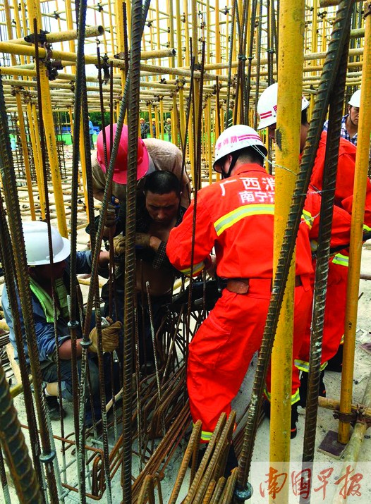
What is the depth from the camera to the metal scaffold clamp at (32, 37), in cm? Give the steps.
Opposite edges: (23, 38), (48, 41)
Physical size across the view ≈ 14.3 cm
Apparent size = sqrt((48 - 23)^2 + (41 - 38)^2) = 25 px
Focal length ≈ 390 px
Depth = focal length * physical size / apparent size = 390 * 14.3 / 25 = 223.1 cm
